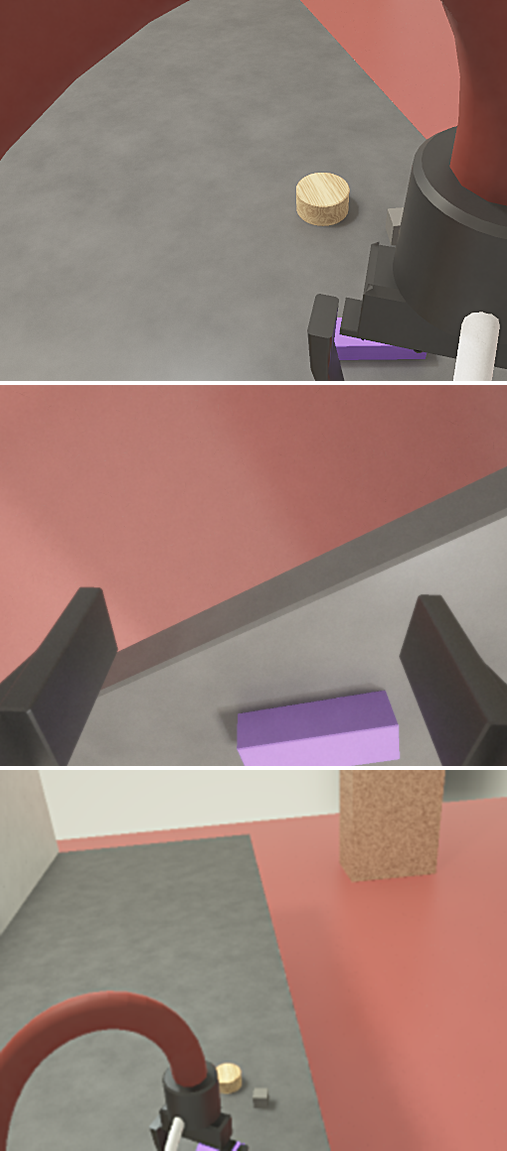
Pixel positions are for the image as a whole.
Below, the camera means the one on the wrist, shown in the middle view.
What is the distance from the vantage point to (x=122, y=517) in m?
0.933

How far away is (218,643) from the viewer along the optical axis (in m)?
0.175

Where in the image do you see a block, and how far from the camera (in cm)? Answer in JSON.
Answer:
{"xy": [318, 736], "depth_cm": 18.3}

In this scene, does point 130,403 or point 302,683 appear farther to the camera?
point 130,403

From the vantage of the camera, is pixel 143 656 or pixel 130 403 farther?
pixel 130 403

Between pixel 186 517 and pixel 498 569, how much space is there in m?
0.837

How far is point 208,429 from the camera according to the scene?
0.819m

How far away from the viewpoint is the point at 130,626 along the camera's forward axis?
113.4 cm

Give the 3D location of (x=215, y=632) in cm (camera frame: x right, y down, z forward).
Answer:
(-1.8, 2.7, 18.0)

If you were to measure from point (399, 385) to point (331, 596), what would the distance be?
2.559 ft

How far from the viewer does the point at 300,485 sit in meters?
0.893

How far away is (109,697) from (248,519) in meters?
0.775

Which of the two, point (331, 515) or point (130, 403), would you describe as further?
point (331, 515)

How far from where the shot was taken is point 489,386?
2.553 feet

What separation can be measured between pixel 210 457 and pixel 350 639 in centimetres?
75.3

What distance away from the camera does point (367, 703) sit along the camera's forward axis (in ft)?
0.626

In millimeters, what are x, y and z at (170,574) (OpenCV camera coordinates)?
(-227, -4, 1029)

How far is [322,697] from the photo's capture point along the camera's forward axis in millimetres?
198
